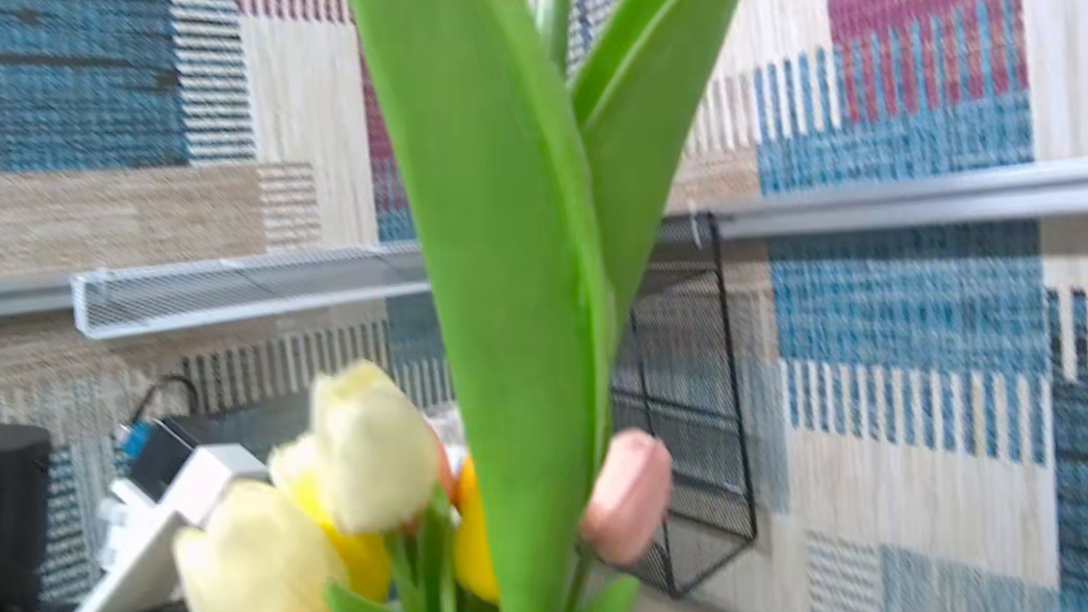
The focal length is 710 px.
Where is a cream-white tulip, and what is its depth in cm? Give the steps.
Location: (369, 428)
Edges: (340, 373), (401, 523)
Apparent size = sqrt((401 - 340)**2 + (523 - 373)**2) = 162 px
Physical size ~ 4.0 cm
Distance from the camera = focal length * physical size / apparent size = 710 * 4.0 / 162 = 17.5 cm
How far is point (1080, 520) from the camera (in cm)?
49.2
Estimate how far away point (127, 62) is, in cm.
72.7
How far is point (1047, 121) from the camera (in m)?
0.470
